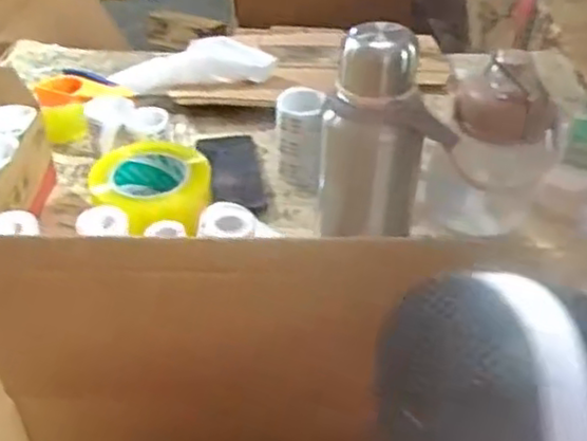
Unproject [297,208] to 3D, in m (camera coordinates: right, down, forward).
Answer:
(-0.001, -0.014, 0.840)

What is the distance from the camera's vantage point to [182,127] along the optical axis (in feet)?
3.24

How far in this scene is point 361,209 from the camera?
71.2 centimetres

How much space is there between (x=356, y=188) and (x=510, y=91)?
175 millimetres

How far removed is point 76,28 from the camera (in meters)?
1.63

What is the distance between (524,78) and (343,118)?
0.19m

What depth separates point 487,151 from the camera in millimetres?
732

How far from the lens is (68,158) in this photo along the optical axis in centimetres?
91.0

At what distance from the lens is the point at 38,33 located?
1.53m

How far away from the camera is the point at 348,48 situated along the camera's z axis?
637 mm

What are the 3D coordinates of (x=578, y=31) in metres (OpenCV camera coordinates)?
(0.467, -0.318, 1.250)

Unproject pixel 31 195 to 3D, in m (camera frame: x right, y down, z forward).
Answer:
(-0.307, -0.030, 0.777)

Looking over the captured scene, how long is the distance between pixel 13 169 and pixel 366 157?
1.233ft

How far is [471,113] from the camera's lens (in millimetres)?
736

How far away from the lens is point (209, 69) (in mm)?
1023
